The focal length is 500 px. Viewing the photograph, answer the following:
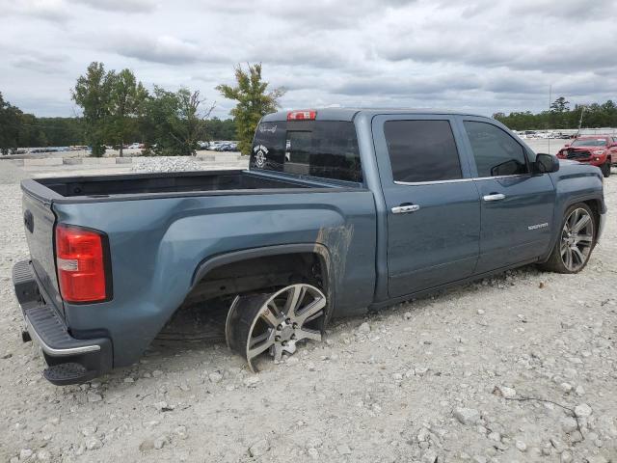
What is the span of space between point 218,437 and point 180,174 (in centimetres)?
263

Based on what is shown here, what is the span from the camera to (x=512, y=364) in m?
3.44

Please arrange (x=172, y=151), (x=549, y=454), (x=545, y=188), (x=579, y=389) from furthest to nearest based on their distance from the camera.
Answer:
1. (x=172, y=151)
2. (x=545, y=188)
3. (x=579, y=389)
4. (x=549, y=454)

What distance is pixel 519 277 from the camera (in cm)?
538

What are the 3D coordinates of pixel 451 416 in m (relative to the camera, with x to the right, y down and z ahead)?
(0.81, 1.05, 2.85)

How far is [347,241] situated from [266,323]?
2.64 ft

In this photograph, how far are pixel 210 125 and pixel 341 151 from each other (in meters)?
49.6

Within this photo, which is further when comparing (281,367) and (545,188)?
(545,188)

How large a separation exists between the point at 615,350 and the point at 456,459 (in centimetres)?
188

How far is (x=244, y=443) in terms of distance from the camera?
2635 mm

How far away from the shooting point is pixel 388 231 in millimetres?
3646

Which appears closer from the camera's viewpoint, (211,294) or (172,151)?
(211,294)

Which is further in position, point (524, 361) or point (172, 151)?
point (172, 151)

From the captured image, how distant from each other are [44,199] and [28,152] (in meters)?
72.6

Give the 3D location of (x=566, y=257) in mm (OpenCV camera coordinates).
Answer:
(2779, 275, 5414)

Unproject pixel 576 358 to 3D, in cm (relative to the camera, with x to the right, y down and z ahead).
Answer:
(187, 89, 351)

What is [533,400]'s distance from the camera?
298 cm

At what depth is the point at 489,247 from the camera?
14.4 feet

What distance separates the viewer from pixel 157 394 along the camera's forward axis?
3115 mm

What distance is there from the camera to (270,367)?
3439 mm

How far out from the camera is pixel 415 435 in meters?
2.67

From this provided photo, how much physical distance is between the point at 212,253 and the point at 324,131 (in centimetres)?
157

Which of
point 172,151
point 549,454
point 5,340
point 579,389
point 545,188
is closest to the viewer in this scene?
point 549,454
